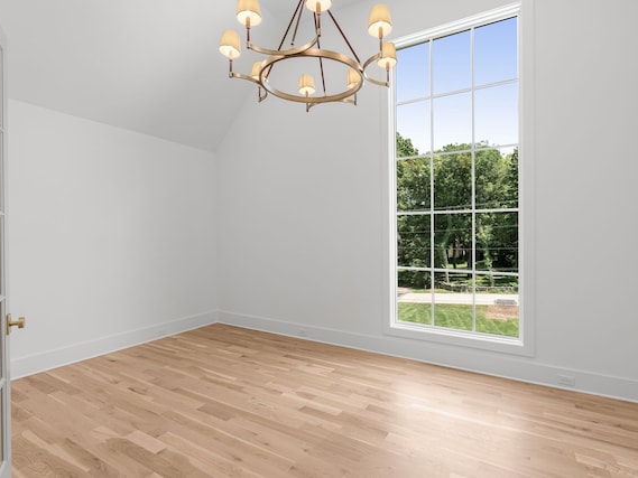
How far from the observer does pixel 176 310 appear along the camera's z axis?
15.1 feet

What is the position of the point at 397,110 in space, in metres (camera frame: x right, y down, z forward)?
(0.81, -1.33, 3.65)

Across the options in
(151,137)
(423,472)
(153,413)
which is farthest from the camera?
(151,137)

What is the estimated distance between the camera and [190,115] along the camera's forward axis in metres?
4.43

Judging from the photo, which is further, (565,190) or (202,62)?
(202,62)

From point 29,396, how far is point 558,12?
5081 millimetres

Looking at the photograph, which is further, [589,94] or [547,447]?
[589,94]

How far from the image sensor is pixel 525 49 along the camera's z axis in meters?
2.91

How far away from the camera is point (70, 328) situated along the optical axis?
11.7 ft

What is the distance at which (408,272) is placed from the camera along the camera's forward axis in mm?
5936

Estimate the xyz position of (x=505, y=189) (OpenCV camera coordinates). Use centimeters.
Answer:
(277, -73, 524)

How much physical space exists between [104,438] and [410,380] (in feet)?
7.35

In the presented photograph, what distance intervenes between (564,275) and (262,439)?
2551 millimetres

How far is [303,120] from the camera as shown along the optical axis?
421cm

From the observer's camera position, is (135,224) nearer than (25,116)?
No

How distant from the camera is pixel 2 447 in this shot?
4.83ft

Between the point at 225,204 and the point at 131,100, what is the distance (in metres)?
1.69

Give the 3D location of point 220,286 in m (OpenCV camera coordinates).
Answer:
(-1.41, 0.68, 5.11)

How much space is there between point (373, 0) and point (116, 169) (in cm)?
333

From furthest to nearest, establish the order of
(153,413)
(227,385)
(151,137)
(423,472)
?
(151,137)
(227,385)
(153,413)
(423,472)

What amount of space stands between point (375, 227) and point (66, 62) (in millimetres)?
3227

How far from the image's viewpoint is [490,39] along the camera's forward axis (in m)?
5.15

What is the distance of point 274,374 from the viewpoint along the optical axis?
10.4ft
